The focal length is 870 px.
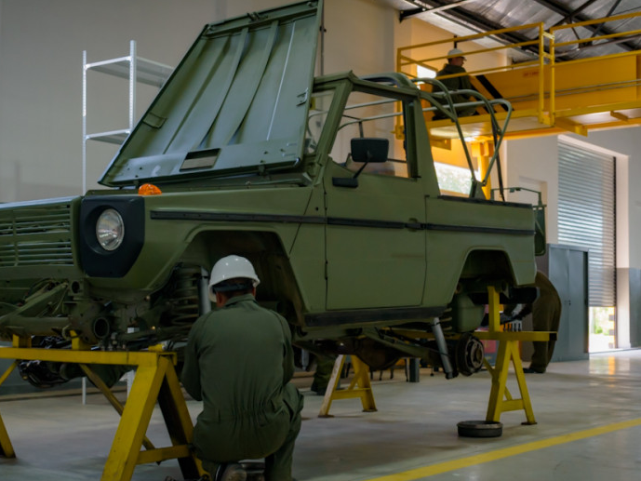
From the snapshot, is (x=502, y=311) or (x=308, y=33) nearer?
(x=308, y=33)

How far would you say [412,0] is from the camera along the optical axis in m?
14.6

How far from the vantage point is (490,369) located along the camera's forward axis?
713cm

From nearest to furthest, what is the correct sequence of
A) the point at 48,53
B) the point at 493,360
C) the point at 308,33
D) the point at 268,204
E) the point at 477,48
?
the point at 268,204
the point at 308,33
the point at 48,53
the point at 493,360
the point at 477,48

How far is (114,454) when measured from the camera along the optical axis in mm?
4352

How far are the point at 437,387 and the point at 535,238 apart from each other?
3.82 m

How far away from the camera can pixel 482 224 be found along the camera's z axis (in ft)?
21.7

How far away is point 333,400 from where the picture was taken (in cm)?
911

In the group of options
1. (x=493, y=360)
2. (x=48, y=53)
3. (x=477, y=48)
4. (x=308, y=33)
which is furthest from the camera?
(x=477, y=48)

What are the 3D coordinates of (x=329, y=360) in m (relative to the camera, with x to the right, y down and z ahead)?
(0.07, 0.95, 6.87)

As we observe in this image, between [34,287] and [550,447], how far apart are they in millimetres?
3791

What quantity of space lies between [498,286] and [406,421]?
1.63 m

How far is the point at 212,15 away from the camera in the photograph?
1198cm

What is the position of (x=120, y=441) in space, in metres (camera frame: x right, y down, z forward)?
(-1.01, 1.01, 4.33)

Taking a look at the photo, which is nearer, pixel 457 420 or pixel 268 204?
pixel 268 204

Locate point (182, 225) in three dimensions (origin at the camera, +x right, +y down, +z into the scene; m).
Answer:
(-0.71, -0.08, 4.43)

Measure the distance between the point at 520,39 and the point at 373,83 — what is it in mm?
12622

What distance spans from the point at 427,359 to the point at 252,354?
8.76 ft

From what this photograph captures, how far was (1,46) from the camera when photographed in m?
9.46

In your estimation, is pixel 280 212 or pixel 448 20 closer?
pixel 280 212

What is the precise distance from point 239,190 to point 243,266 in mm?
481

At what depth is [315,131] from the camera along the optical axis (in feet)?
20.1

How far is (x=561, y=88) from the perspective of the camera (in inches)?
546
